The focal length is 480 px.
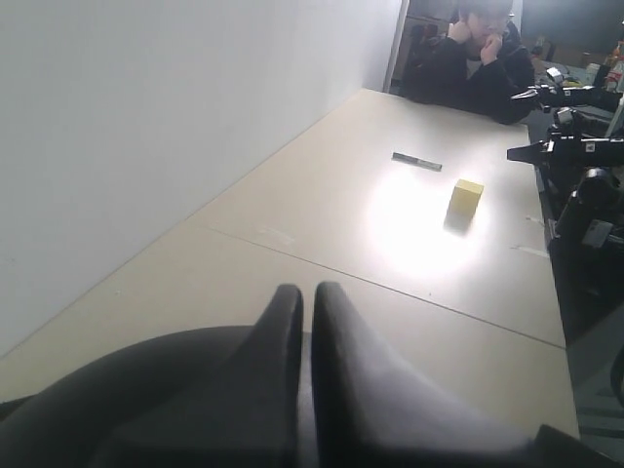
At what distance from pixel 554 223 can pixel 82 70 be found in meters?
0.958

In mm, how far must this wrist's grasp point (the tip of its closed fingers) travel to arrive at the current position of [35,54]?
513

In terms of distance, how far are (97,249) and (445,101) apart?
1533 mm

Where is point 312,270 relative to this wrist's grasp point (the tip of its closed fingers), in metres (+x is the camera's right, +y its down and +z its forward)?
(0.003, 0.070, 0.719)

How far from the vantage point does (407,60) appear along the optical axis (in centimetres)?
207.7

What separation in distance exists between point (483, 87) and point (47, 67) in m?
1.644

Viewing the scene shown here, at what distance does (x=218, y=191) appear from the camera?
0.982 meters

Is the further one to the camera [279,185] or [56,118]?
[279,185]

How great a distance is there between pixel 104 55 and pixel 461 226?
2.509 ft

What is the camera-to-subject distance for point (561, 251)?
998 millimetres

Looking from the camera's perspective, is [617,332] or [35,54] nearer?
[35,54]

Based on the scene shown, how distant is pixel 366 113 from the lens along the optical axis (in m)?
1.664

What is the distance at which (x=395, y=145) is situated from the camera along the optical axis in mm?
1428

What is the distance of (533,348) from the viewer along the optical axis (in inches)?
29.02

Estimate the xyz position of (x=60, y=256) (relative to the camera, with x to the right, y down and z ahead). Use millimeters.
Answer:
(-325, 58, 632)

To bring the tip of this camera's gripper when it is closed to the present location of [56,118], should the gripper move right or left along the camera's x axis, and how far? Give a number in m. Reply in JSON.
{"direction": "left", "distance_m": 0.291}

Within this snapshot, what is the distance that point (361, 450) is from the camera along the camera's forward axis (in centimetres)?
5.1

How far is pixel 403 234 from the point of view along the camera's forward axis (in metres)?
0.981

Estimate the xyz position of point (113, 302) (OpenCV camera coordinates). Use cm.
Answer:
(-28.4, 13.1, 69.9)

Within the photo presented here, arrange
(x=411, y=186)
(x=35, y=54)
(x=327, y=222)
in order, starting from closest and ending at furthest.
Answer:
(x=35, y=54) → (x=327, y=222) → (x=411, y=186)

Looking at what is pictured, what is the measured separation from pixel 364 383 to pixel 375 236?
0.902 metres

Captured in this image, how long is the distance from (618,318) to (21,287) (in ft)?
3.944

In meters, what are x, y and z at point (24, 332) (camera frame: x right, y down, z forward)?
(-0.363, 0.154, 0.618)

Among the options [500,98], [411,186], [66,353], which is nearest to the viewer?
[66,353]

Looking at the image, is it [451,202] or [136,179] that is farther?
[451,202]

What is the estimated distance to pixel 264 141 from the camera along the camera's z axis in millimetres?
1122

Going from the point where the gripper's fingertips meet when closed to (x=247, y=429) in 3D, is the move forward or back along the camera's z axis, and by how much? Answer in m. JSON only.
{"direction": "back", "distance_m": 0.064}
